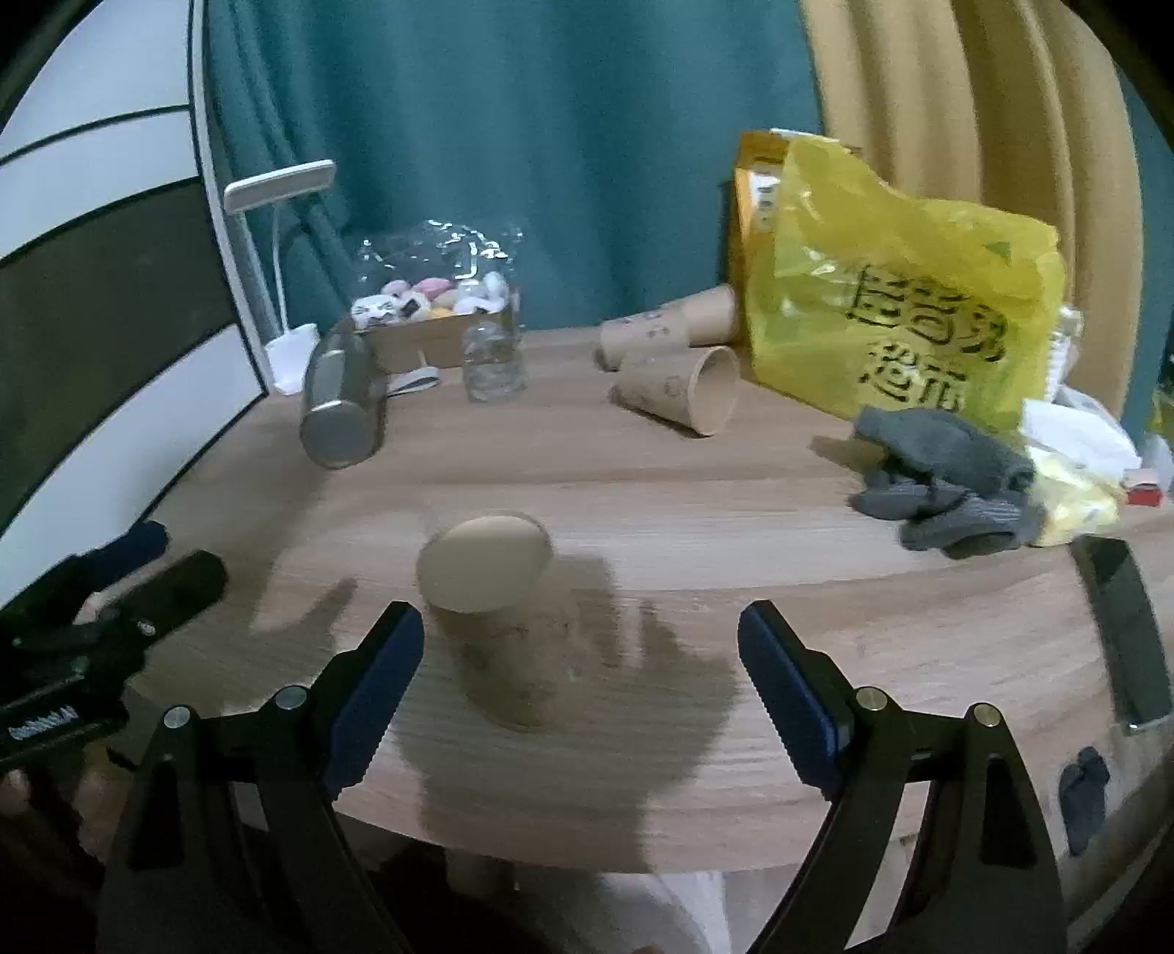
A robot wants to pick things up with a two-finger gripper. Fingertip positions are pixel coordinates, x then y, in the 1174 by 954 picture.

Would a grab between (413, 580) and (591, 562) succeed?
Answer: Yes

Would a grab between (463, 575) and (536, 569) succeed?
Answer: No

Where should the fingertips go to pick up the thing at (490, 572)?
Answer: [[420, 644], [588, 583]]

